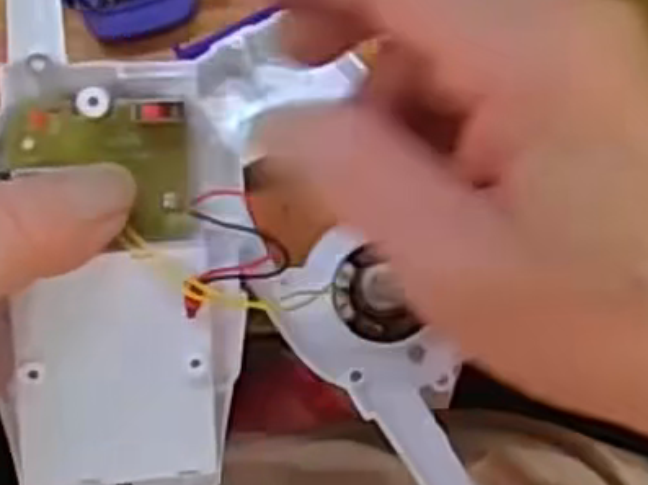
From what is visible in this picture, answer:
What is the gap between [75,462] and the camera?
10.40 inches

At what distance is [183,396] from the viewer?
26.4cm

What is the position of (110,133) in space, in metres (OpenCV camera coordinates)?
(-0.051, -0.026, 0.264)

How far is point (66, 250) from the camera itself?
24.1 centimetres

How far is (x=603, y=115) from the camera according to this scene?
207 millimetres

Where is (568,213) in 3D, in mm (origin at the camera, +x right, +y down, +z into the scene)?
(47, -6, 206)

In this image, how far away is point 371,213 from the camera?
0.225 metres

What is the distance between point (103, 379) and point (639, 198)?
131 mm

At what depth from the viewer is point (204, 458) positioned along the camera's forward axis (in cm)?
26.9

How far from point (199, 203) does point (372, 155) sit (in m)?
0.064

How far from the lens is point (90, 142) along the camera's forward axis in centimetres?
26.4

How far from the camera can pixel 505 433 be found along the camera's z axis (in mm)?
346

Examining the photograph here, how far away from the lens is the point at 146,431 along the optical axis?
264 millimetres

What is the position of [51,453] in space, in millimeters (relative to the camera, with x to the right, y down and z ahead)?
(-64, 50, 262)

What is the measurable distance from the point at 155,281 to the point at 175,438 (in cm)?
3.9
